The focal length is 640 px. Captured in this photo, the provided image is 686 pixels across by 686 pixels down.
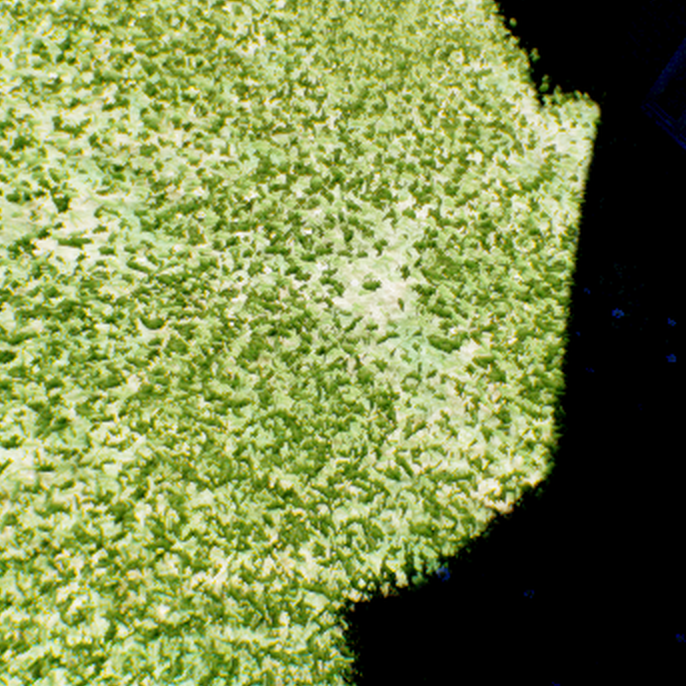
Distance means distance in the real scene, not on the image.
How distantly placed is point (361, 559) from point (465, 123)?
4.94 m

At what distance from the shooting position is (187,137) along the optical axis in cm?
597

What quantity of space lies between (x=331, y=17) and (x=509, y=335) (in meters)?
5.31

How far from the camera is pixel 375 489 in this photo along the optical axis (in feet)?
13.7

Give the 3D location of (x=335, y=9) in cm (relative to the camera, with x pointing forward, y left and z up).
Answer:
(818, 9, 451)

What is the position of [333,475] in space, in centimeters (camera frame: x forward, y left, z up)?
(417, 5, -81)

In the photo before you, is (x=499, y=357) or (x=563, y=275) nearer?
(x=499, y=357)

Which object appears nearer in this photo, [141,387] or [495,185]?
[141,387]

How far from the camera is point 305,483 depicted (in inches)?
161

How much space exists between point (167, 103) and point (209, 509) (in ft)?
13.7

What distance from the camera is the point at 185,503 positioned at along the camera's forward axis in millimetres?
3872

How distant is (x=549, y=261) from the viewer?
582 centimetres

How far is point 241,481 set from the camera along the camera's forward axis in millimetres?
4036

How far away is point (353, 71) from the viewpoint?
7.15m

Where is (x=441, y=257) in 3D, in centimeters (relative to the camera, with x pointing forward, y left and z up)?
(544, -86, 76)

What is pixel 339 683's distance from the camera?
3.54m

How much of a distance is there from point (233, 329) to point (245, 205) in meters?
1.33

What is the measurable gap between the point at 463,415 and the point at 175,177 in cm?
327

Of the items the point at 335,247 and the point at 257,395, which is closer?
the point at 257,395

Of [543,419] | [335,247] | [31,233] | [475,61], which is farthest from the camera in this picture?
[475,61]

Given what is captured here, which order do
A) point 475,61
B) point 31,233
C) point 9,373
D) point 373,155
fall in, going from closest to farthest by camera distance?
1. point 9,373
2. point 31,233
3. point 373,155
4. point 475,61

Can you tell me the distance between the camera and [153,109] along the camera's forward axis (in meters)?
6.10

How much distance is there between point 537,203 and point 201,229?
334cm
